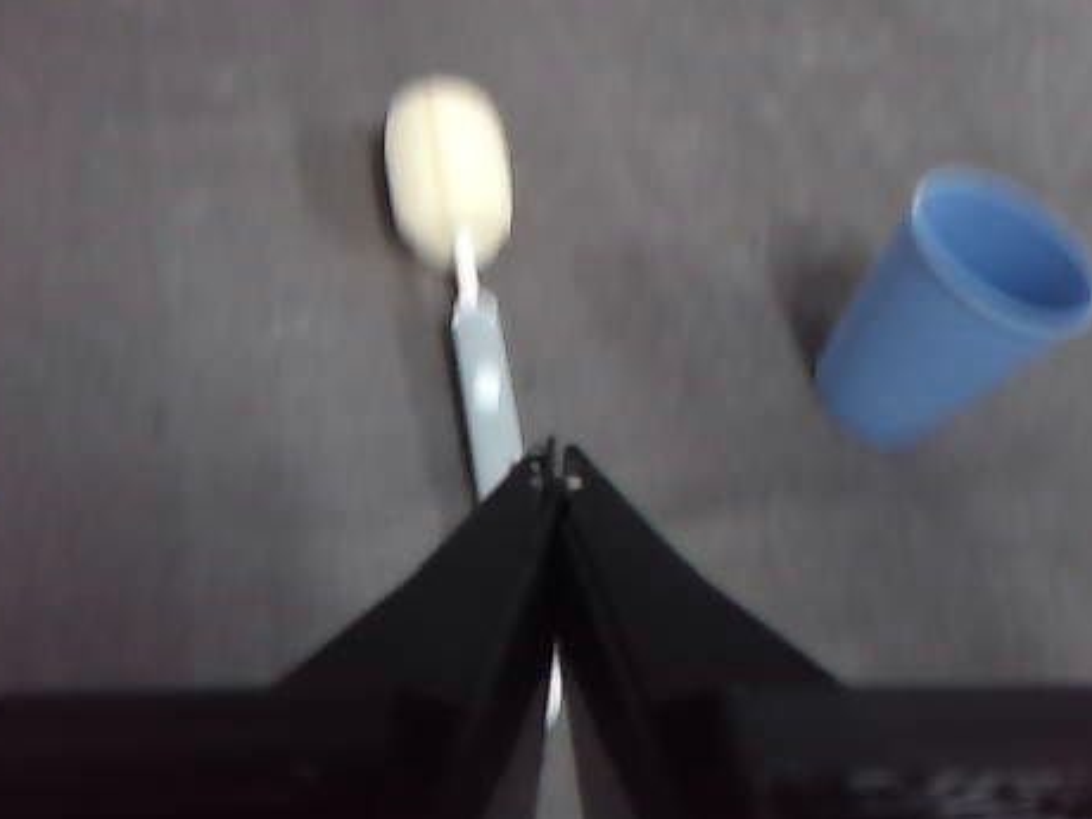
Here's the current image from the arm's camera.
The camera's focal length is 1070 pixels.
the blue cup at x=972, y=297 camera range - 40.5 cm.
